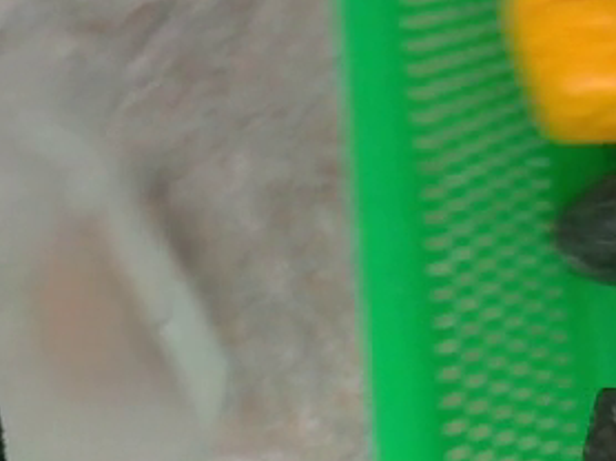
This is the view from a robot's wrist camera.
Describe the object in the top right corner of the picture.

A blurry orange-yellow object

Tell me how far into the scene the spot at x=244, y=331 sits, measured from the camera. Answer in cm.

39.3

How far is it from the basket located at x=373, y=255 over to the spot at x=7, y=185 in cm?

31.0

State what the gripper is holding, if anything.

Nothing that can be seen

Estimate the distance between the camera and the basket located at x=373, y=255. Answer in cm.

24.5

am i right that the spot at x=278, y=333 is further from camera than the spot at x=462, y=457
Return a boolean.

True

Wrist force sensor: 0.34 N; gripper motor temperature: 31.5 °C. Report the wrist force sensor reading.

The wrist force sensor reads 0.34 N.

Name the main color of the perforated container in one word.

Green

